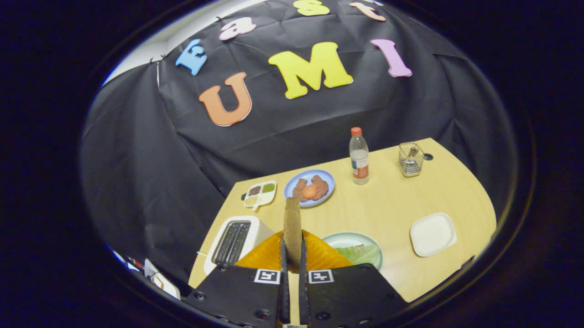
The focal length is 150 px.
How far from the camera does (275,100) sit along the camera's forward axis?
26.78 inches

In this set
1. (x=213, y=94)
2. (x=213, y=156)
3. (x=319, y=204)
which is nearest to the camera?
(x=319, y=204)

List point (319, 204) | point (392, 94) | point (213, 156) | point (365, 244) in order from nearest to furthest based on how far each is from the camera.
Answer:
point (365, 244) → point (319, 204) → point (392, 94) → point (213, 156)

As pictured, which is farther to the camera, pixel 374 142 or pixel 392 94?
pixel 374 142

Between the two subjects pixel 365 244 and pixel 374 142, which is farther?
pixel 374 142

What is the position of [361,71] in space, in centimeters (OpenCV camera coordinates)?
(32.5, -54.6, 52.2)

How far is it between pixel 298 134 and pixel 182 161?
0.77 m

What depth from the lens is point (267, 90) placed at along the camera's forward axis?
0.65 m

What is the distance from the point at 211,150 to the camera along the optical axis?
81.4 cm

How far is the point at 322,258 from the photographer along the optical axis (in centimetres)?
8.5

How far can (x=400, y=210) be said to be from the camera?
0.35m

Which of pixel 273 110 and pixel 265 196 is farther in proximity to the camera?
pixel 273 110

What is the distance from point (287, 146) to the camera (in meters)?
0.80

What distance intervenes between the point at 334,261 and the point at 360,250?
0.913ft

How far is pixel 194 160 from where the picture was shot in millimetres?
825

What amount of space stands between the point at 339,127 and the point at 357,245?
2.083 ft

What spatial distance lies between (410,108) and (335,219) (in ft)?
2.61

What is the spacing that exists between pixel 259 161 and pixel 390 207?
2.384ft

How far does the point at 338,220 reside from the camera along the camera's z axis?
0.41 m

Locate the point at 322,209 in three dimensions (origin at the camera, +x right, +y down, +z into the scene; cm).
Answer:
(8.8, 16.6, 47.8)

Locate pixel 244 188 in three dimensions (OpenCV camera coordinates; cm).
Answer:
(-28.1, 13.3, 75.3)

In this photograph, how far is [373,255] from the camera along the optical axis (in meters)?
0.25

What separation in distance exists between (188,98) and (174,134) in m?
0.29
